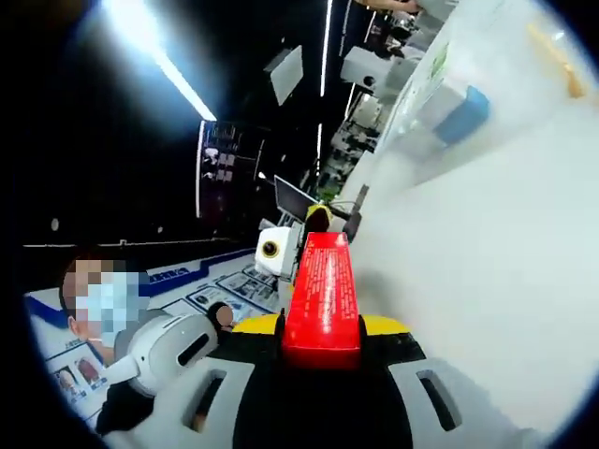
Q: Quick one: is the long red medicine box at (321,298) under 7.9 centimeters wide? Write 1 for yes and 0 for no.
A: 1
Q: Which one's nearer, the long red medicine box at (321,298) or the blue-and-white box at (453,108)?
A: Closer: the long red medicine box
